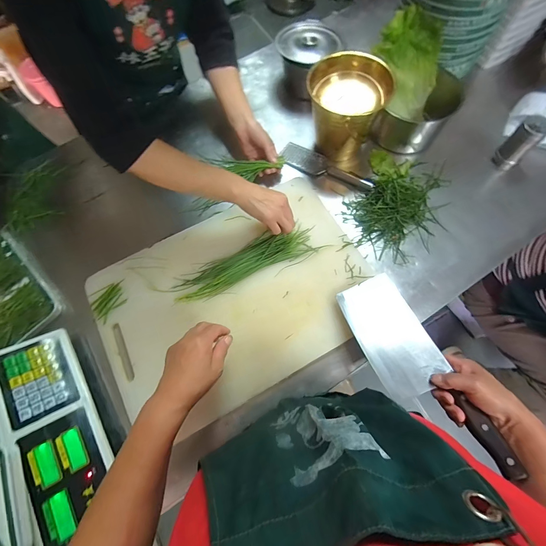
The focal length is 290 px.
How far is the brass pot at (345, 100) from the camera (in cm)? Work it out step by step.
Endpoints: (345, 50), (345, 162)
True span ~ 22.4 cm
Span in pixels = 162 - 50 = 112 px
Distance from the camera = focal length * true span / span in pixels = 290 * 22.4 / 112 = 58.0 cm
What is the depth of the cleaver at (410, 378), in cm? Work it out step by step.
Endpoints: (370, 277), (515, 482)
True span ~ 36.1 cm
Span in pixels = sqrt((515 - 370)**2 + (482 - 277)**2) = 251 px
Distance from the camera = focal length * true span / span in pixels = 290 * 36.1 / 251 = 41.7 cm
